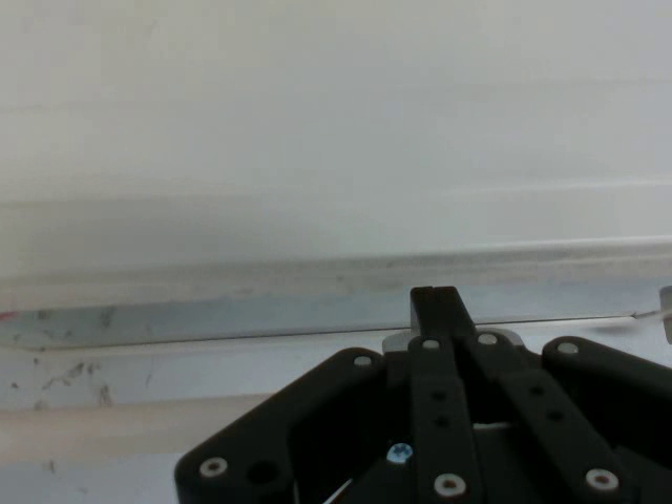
Q1. How far apart are the surface at (434, 56) and the surface at (146, 351) in real space, point to point? Measure in mm. A rough figure will do. Say it as you would aloud.
A1. three hundred eighty-one millimetres

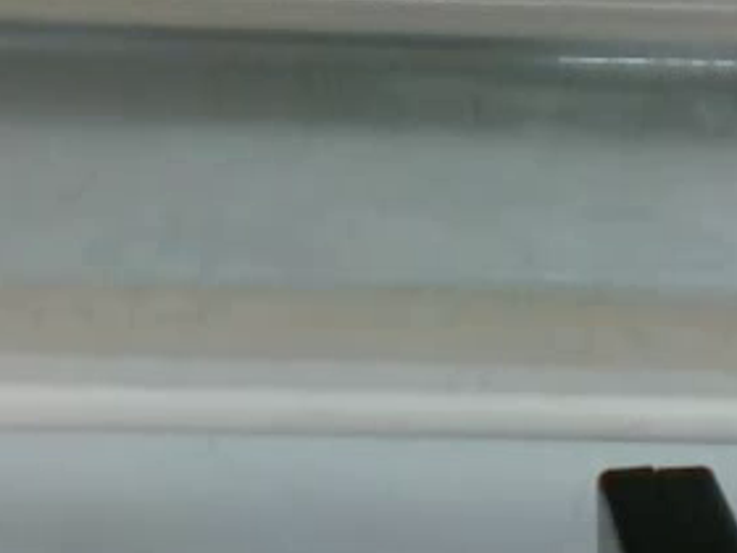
Q2. How far apart are the surface at (593, 82) and the surface at (530, 53) in real space, point to point? Measure in mm. A rough figure will do. Say it as you would aloud.
A2. nineteen millimetres

